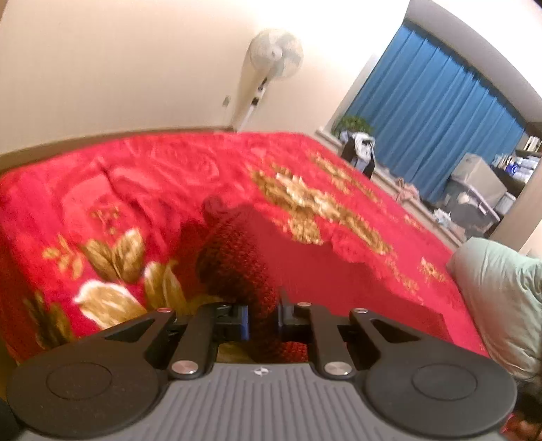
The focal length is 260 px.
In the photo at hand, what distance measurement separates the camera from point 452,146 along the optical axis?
223.3cm

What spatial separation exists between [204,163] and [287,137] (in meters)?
0.831

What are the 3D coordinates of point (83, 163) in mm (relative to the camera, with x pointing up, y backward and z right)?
(94, -332, -299)

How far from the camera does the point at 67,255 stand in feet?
0.697

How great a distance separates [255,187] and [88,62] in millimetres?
1064

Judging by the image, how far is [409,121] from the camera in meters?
2.364

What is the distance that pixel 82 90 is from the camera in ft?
2.939

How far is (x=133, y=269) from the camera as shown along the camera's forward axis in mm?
255

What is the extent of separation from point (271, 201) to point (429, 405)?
21.24 inches

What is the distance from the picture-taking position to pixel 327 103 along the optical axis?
6.664ft

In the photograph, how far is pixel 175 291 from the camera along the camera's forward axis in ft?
0.876

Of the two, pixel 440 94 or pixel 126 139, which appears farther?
pixel 440 94

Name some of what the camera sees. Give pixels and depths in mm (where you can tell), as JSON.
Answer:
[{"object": "standing fan", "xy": [275, 53], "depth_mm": 1716}, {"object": "small dark red knit garment", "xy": [232, 253]}]

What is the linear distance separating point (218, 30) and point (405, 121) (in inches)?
80.80

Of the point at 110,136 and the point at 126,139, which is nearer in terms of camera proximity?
the point at 126,139

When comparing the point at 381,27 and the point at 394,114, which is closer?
the point at 381,27

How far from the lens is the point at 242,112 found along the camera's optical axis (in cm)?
219.9

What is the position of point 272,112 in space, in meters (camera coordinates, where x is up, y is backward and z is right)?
(0.953, -2.166, 0.017)
